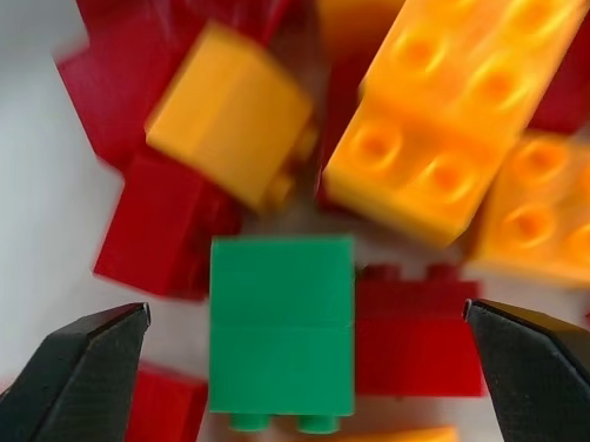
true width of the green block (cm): 3
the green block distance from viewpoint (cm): 10
